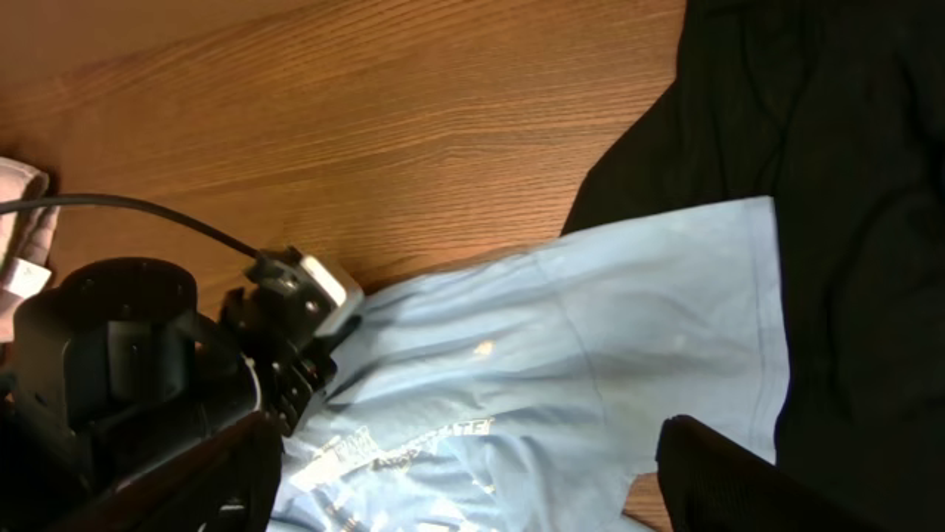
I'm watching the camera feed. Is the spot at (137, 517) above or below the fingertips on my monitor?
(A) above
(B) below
(B) below
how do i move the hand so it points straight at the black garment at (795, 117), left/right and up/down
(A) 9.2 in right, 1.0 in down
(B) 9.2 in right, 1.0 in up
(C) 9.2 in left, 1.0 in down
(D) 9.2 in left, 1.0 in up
(B) 9.2 in right, 1.0 in up
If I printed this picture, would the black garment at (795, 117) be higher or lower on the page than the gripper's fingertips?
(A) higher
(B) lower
(A) higher
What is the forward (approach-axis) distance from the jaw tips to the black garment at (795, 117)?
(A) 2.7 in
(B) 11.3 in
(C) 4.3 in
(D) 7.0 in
(B) 11.3 in
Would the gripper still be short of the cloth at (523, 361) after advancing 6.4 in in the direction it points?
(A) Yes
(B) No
(A) Yes
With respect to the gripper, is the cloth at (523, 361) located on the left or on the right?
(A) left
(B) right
(B) right
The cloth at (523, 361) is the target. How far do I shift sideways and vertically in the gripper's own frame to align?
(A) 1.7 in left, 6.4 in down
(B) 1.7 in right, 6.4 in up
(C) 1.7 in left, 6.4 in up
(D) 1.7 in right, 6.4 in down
(D) 1.7 in right, 6.4 in down
